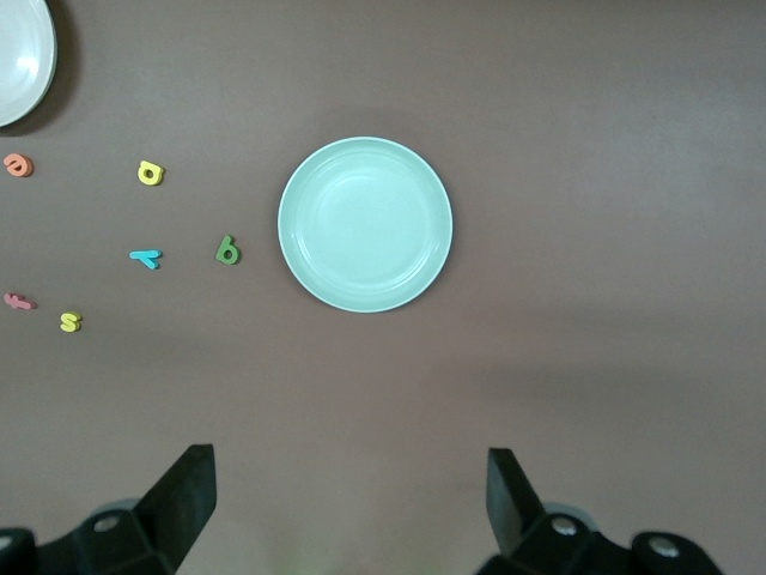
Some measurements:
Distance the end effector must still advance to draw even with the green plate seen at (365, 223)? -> 0.395 m.
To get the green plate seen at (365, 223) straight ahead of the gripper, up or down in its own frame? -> Up.
